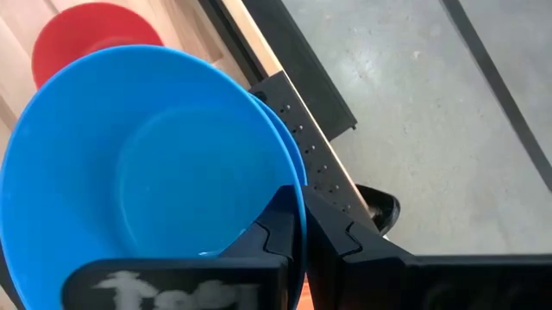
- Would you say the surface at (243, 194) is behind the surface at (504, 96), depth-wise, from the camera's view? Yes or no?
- No.
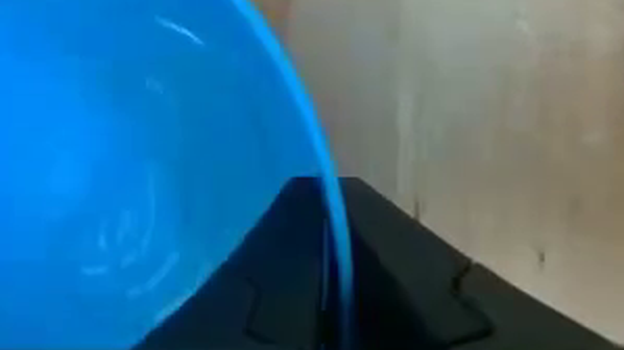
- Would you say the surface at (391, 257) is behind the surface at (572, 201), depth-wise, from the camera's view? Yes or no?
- No.
